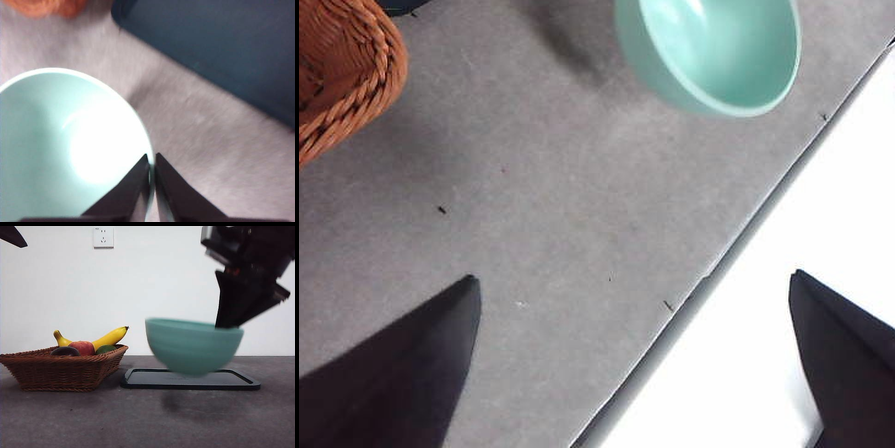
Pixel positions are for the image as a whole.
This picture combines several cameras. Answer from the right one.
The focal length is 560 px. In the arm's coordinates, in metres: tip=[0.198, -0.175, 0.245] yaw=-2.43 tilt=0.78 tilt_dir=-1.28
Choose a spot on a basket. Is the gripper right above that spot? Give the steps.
Basket: at (303, 42)
Spot straight below the gripper: (491, 327)
Gap right in the picture: about -0.116 m
Gap up in the picture: about 0.143 m
Picture right, in the arm's axes = (cos(yaw), sin(yaw)) = (cos(-2.43), sin(-2.43)) = (-0.757, -0.653)
Picture up, in the arm's axes = (-sin(yaw), cos(yaw)) = (0.653, -0.757)
Move = gap right * picture right + gap up * picture up = -0.116 * (-0.757, -0.653) + 0.143 * (0.653, -0.757) = (0.181, -0.033) m
Goal = tip + move = (0.198, -0.175) + (0.181, -0.033) = (0.379, -0.208) m
Distance to move = sqrt(0.181^2 + (-0.033)^2) = 0.184 m
Lined up (within 0.02 m)? 0.184 >= 0.02, so no
